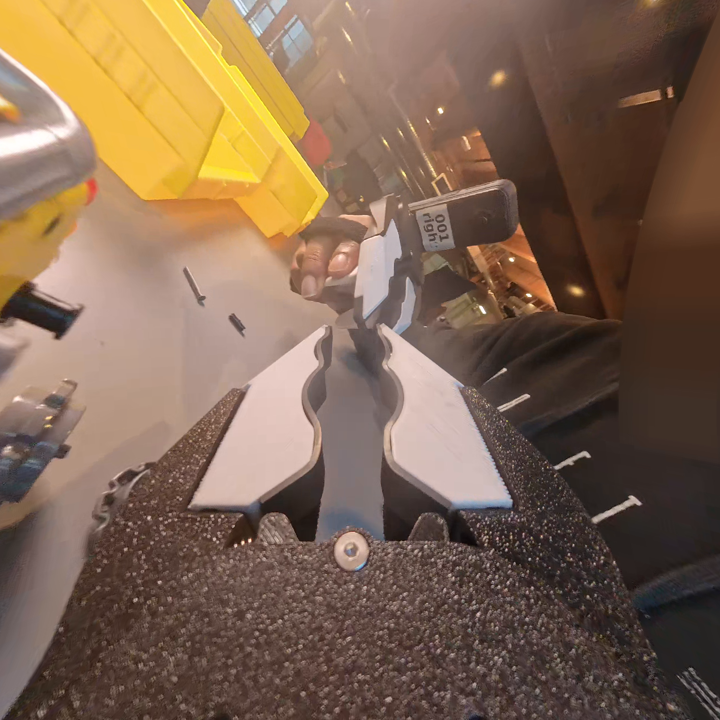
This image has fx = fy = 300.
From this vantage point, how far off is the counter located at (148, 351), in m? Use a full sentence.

The distance between the lens and the counter located at (148, 351) is 0.168 m.

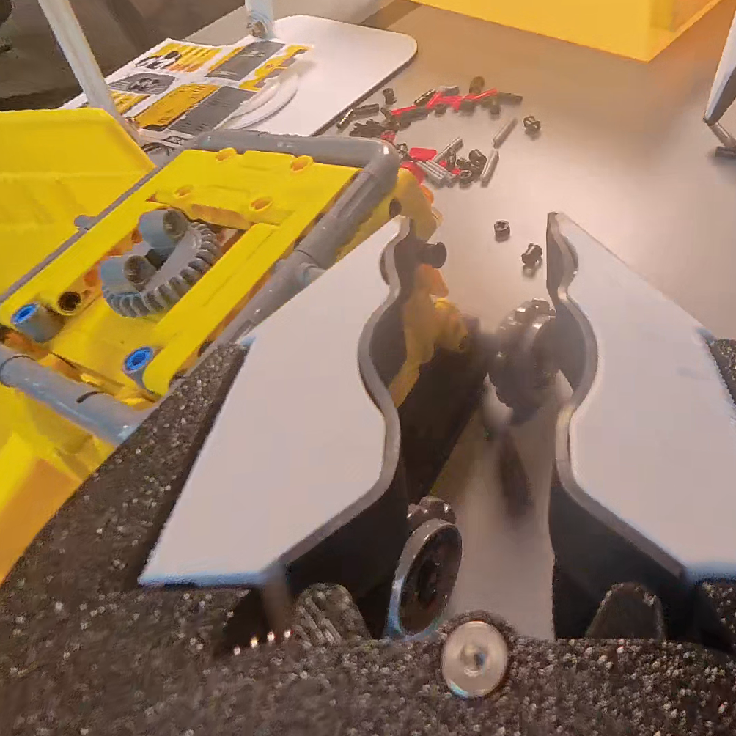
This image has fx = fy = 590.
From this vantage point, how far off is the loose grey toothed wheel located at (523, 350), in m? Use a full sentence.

The distance between the lens and the loose grey toothed wheel located at (523, 350) is 0.192 m.

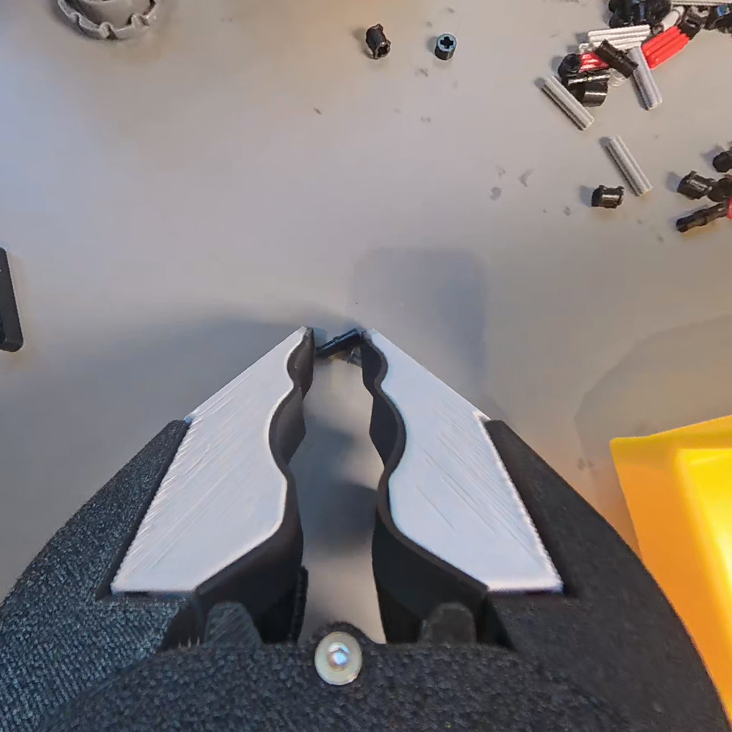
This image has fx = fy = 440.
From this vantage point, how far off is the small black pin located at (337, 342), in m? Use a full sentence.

The distance between the lens and the small black pin located at (337, 342) is 0.152 m.

